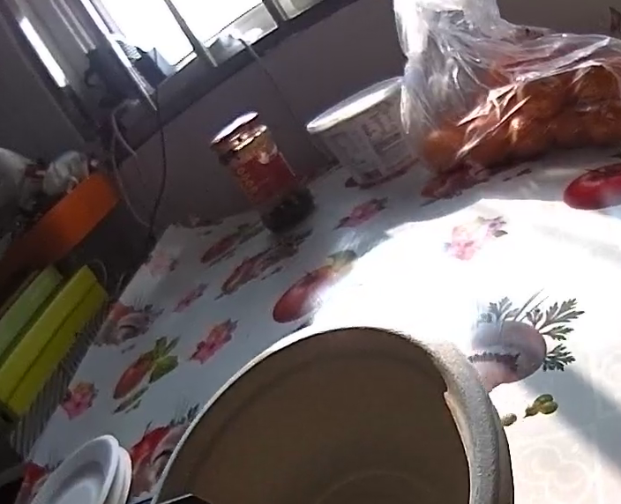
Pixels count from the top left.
Input: Need depth of the spot at (x=392, y=147) from the camera. [inches]
Output: 22.5 in
Input: Which object, the spot at (x=216, y=100) or the spot at (x=74, y=430), has more distance to the camera?
Output: the spot at (x=216, y=100)
Input: From the viewpoint of this shot, is the spot at (x=145, y=290) under 14 in away?
Output: no
Input: The spot at (x=371, y=272) or the spot at (x=583, y=280), which one's closer?
Output: the spot at (x=583, y=280)
